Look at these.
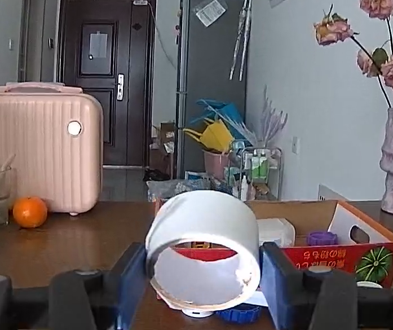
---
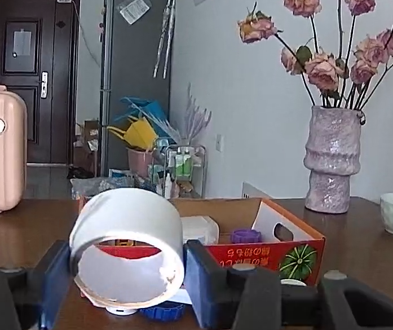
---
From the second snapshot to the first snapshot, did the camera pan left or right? left
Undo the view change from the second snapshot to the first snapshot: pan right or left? right
